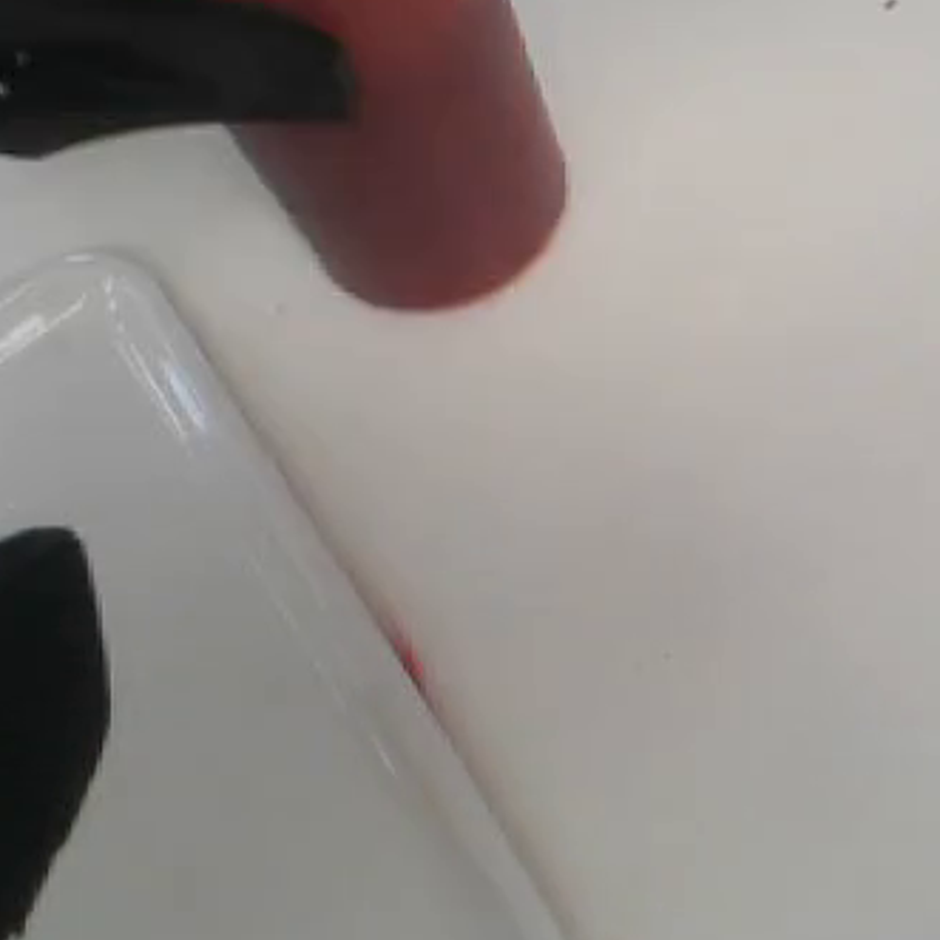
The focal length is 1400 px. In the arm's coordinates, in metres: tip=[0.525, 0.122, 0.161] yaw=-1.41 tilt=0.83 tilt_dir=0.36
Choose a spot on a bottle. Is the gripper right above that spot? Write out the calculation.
Bottle: at (381, 29)
Spot straight below the gripper: (821, 870)
Gap right in the picture ≈ -0.068 m
Gap up in the picture ≈ 0.138 m
Picture right, in the arm's axes = (cos(yaw), sin(yaw)) = (cos(-1.41), sin(-1.41)) = (0.160, -0.987)
Picture up, in the arm's axes = (-sin(yaw), cos(yaw)) = (0.987, 0.160)
Move = gap right × picture right + gap up × picture up = -0.068 × (0.160, -0.987) + 0.138 × (0.987, 0.160) = (0.125, 0.089) m
Goal = tip + move = (0.525, 0.122) + (0.125, 0.089) = (0.650, 0.211) m
Distance to move = √(0.125² + 0.089²) = 0.153 m
Lined up (within 0.02 m)? 0.153 ≥ 0.02, so no
